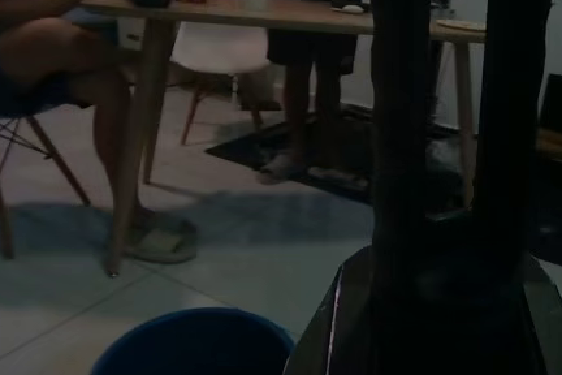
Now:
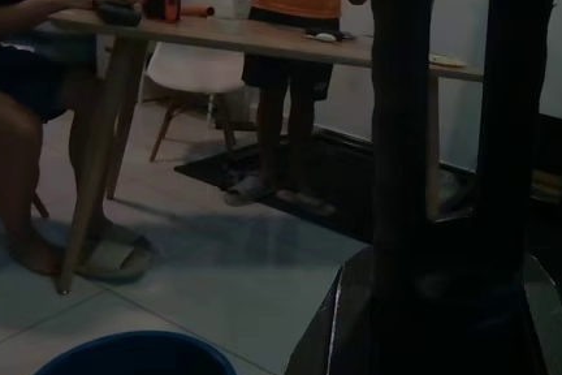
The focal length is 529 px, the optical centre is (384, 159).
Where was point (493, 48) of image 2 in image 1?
on the gripper
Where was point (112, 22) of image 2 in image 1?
[143, 5]
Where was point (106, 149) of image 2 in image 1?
[143, 133]
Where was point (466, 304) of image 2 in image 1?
on the gripper
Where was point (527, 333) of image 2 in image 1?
on the gripper
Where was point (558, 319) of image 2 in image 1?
on the gripper
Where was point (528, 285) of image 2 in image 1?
on the gripper
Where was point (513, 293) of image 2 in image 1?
on the gripper
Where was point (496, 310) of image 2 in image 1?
on the gripper
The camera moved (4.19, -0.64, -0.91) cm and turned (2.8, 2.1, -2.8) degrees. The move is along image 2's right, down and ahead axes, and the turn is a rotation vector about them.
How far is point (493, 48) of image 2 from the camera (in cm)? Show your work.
Same point in image 1: it moves with the camera, so can't triangulate
Depth by eye ≈ 6.8 cm
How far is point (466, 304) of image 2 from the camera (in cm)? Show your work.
Same point in image 1: it moves with the camera, so can't triangulate
Depth by eye ≈ 7.2 cm
